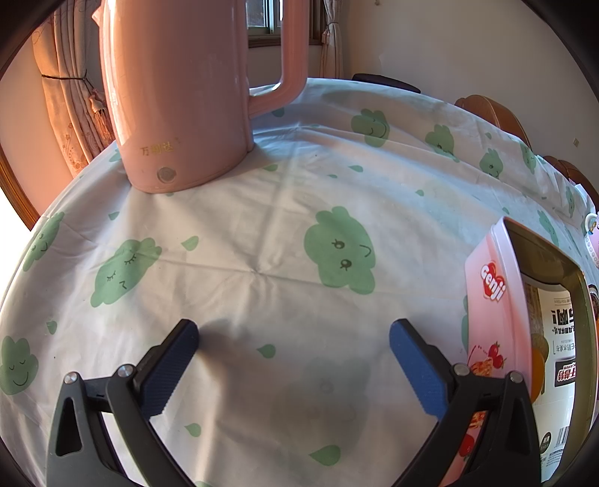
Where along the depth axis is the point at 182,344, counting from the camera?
Approx. 8.7cm

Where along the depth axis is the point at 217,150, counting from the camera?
Approx. 17.4cm

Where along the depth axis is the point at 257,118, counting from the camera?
Approx. 23.4cm

